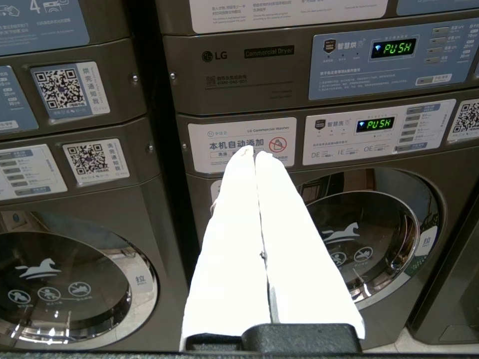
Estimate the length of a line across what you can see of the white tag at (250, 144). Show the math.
Physical size ≈ 18.9 cm
Endpoints: (191, 149), (294, 142)
Apparent size = √((294 - 191)² + (149 - 142)²) = 103 px
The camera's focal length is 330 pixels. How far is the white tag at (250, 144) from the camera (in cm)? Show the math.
Distance from the camera = focal length · physical size / apparent size = 330 · 18.9 / 103 = 60.6 cm
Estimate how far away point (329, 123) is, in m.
0.583
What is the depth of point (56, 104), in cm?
52.4
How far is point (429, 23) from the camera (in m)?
0.495
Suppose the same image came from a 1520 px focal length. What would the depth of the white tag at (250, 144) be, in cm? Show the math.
Distance from the camera = focal length · physical size / apparent size = 1520 · 18.9 / 103 = 278.9 cm
